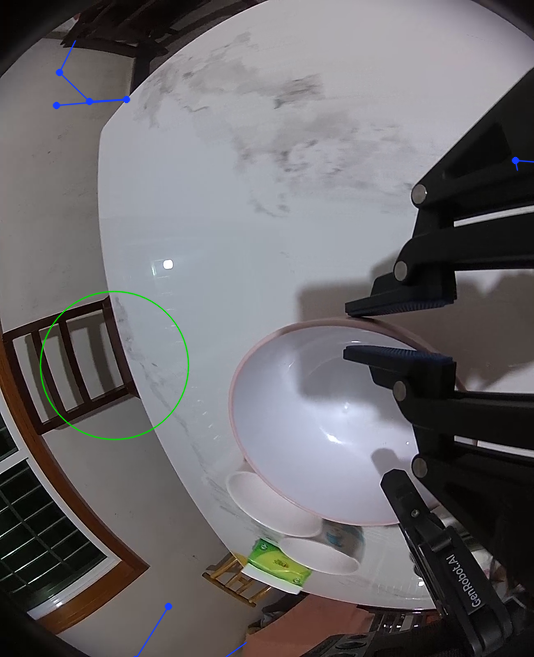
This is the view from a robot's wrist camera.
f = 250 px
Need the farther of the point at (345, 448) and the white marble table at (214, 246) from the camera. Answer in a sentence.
Of the point at (345, 448) and the white marble table at (214, 246), the one sitting further away is the white marble table at (214, 246).
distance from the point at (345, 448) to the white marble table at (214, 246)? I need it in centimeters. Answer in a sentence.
In the real scene, the point at (345, 448) and the white marble table at (214, 246) are separated by 21.8 cm, point to point.
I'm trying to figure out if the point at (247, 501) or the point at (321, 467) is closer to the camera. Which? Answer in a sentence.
From the camera's viewpoint, the closer of the point at (247, 501) and the point at (321, 467) is the point at (321, 467).
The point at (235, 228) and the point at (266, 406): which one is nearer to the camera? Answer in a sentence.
From the camera's viewpoint, the closer of the point at (235, 228) and the point at (266, 406) is the point at (266, 406).
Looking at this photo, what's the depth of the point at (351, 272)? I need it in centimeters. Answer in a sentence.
The point at (351, 272) lies at roughly 17.7 cm from the camera.
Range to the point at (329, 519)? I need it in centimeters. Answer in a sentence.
By my estimate, the point at (329, 519) is 14.7 cm from the camera.
